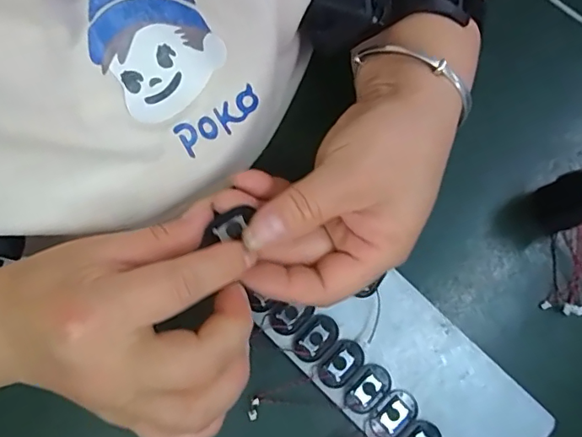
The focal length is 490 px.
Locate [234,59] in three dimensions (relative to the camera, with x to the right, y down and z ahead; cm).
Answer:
(-2.6, -7.3, 22.5)

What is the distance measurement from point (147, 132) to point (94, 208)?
0.046m

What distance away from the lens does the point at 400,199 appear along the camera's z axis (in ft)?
0.701

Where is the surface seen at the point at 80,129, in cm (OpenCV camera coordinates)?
(-9.5, -4.0, 22.2)

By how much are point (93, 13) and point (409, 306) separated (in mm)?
220

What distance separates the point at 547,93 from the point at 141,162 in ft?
0.860

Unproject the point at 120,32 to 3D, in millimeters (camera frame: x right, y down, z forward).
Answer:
(-75, -82, 216)

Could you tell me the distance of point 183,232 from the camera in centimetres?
22.5

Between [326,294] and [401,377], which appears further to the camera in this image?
[401,377]

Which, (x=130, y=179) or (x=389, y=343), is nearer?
(x=130, y=179)

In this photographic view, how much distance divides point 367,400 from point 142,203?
0.162 metres

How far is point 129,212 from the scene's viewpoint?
0.253m

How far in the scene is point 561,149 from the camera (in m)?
0.312

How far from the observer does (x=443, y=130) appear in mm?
228

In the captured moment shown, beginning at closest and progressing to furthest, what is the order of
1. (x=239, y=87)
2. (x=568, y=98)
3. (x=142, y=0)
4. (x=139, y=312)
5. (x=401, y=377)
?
1. (x=139, y=312)
2. (x=142, y=0)
3. (x=239, y=87)
4. (x=401, y=377)
5. (x=568, y=98)

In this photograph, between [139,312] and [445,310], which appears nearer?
[139,312]

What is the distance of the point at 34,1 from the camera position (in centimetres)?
18.8

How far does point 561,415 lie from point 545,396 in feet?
0.044

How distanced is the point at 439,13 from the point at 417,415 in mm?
212

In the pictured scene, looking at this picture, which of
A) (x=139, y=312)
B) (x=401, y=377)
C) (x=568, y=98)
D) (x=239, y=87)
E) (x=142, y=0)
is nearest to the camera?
(x=139, y=312)

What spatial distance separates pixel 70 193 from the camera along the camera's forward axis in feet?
0.764

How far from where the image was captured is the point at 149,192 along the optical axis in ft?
0.830

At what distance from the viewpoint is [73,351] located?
0.180 metres
